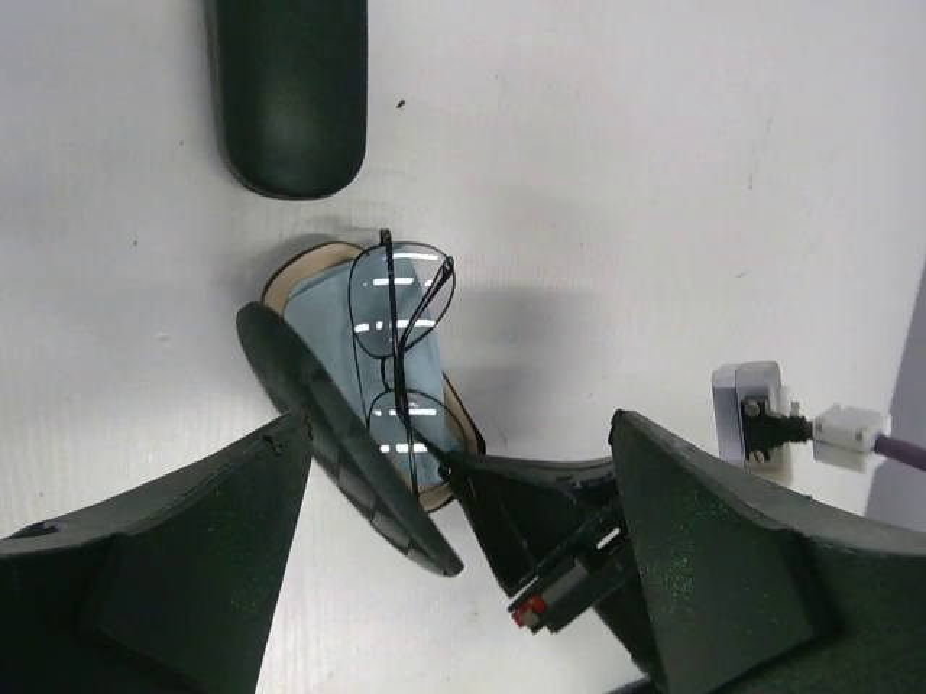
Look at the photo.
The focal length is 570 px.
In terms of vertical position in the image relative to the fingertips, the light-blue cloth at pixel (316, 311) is further up.
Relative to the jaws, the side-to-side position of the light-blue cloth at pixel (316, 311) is 7.2 cm to the left.
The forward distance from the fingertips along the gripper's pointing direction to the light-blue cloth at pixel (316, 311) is 11.0 cm.
